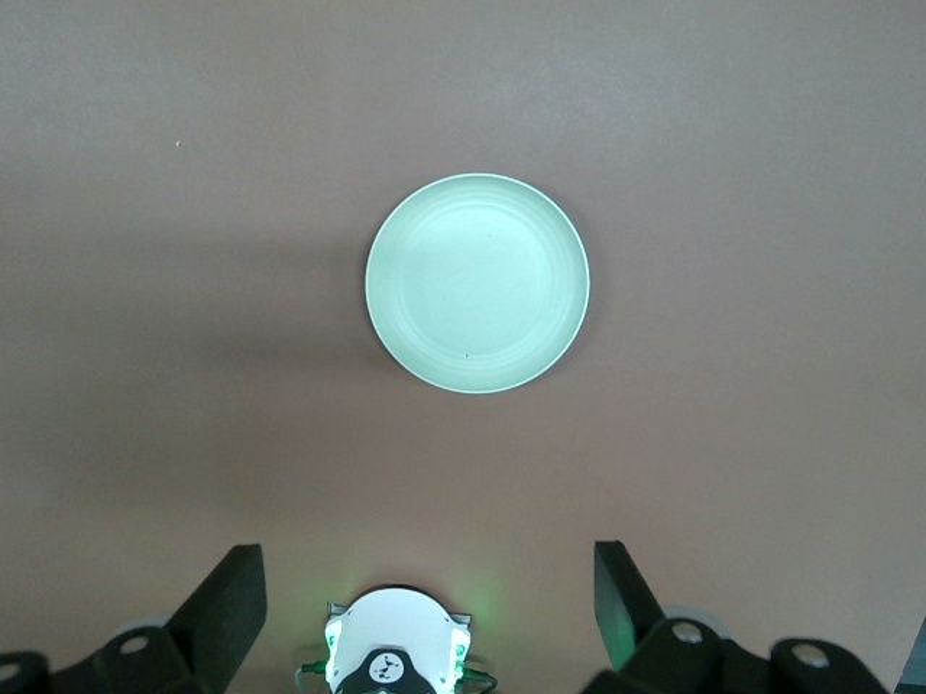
the pale green plate @ (x=478, y=266), width
(in cm) Format: JSON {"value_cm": 22.6}
At what distance from the camera does the pale green plate @ (x=478, y=266) appear? (in cm) Format: JSON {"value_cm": 57.6}
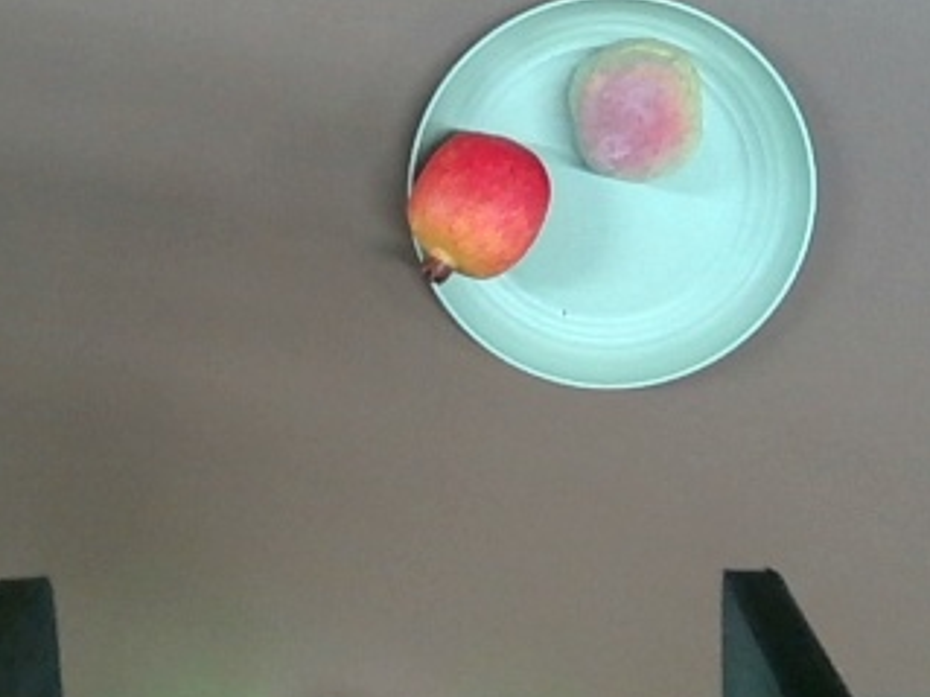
the red fruit @ (x=479, y=193), width
(in cm) Format: JSON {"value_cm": 7.2}
At what distance from the camera does the pale green plate @ (x=642, y=281) appear? (in cm) Format: JSON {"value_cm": 65.5}
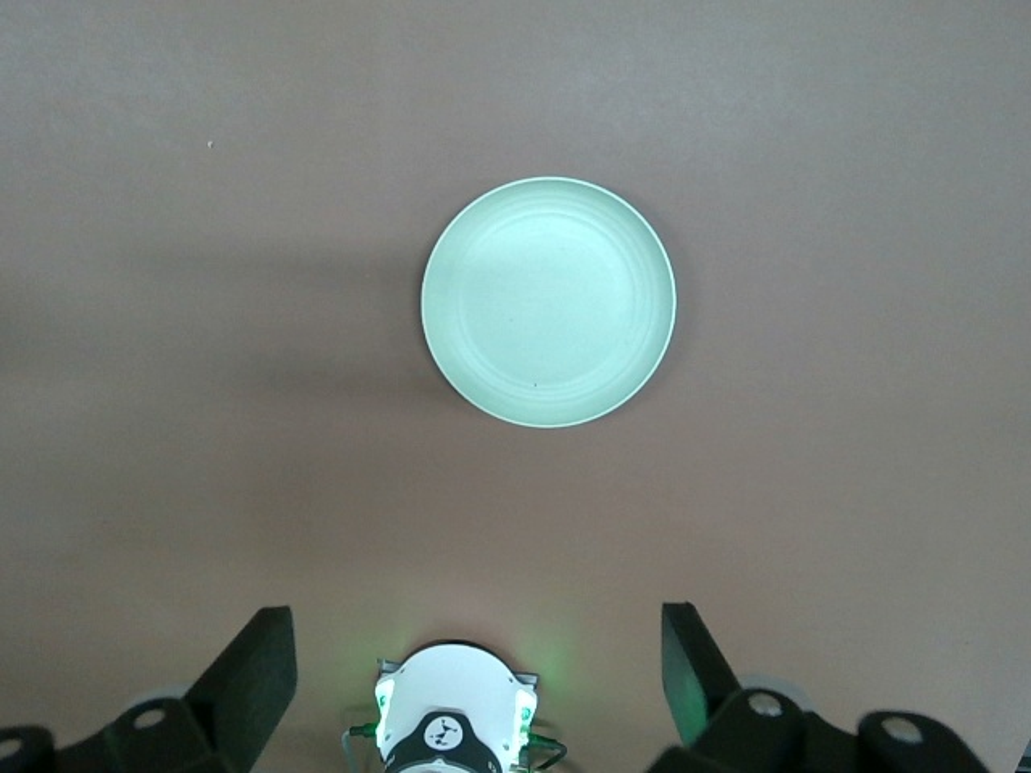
the green plate @ (x=550, y=293), width
(in cm) Format: JSON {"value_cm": 22.4}
At what distance from the camera does the green plate @ (x=550, y=293) appear? (in cm) Format: JSON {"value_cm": 56.7}
